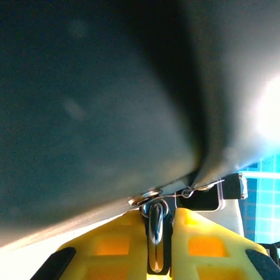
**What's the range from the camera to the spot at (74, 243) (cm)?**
6.7 cm.

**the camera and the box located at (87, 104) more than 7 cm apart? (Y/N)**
N.

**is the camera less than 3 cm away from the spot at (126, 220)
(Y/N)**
N.

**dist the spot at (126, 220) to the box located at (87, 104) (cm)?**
4.9 cm.

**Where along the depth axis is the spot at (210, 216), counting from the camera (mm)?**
200 mm.

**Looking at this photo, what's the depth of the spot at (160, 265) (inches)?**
3.0 in.

